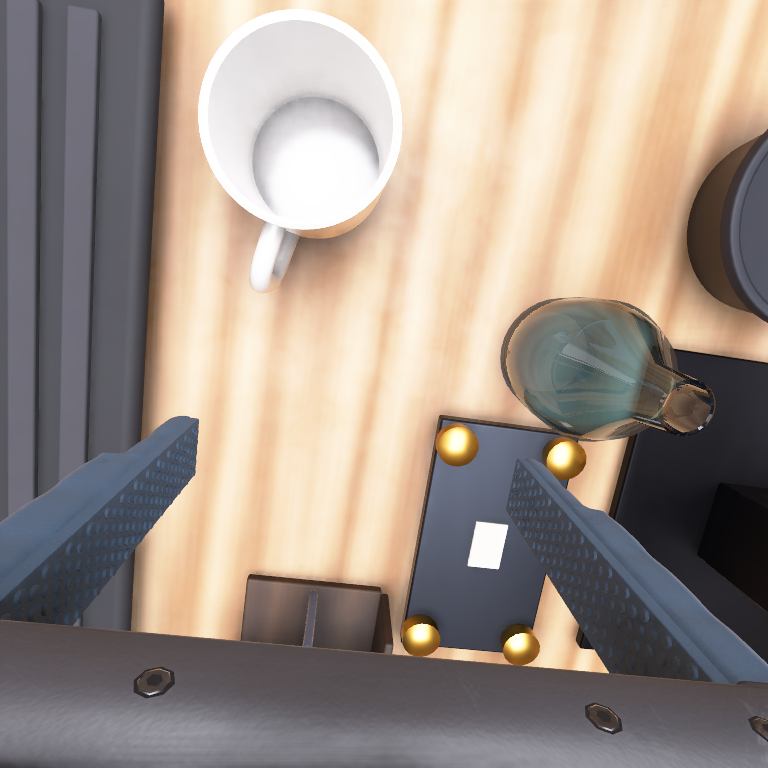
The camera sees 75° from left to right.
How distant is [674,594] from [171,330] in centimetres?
31.1

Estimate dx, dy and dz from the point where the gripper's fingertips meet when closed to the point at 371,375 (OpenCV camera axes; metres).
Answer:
(0.002, -0.039, 0.141)

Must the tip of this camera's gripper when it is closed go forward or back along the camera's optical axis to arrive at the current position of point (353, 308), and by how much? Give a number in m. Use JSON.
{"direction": "forward", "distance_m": 0.130}

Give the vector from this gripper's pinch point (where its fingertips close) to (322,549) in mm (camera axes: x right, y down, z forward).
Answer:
(-35, 89, 167)

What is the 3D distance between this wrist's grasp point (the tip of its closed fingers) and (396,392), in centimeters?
14.8

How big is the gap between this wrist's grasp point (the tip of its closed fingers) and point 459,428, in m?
0.141

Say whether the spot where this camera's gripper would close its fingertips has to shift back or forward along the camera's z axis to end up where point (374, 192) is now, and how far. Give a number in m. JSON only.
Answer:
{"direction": "forward", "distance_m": 0.024}

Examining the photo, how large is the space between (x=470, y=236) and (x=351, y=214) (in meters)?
0.123

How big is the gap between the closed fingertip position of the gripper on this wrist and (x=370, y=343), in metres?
0.149

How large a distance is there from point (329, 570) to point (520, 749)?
1.099ft

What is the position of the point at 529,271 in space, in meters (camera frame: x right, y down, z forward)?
(0.098, -0.076, 0.337)

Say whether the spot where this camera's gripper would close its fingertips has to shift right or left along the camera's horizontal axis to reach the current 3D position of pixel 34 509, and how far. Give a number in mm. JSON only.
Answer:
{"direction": "left", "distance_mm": 70}

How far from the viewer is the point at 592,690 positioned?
7.2 cm

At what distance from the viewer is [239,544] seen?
1.205ft

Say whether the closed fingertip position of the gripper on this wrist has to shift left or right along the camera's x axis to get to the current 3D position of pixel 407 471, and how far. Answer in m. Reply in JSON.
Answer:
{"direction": "right", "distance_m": 0.028}

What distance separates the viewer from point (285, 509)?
1.193 feet

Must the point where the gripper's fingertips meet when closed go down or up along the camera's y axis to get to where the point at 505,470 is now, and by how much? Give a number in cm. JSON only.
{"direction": "down", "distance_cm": 2.8}

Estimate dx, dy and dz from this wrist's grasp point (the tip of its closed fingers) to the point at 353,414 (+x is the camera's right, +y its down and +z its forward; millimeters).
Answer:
(-11, -12, 146)

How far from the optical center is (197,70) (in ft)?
0.985

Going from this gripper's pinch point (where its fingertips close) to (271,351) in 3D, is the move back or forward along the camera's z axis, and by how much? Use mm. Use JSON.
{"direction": "forward", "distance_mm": 133}
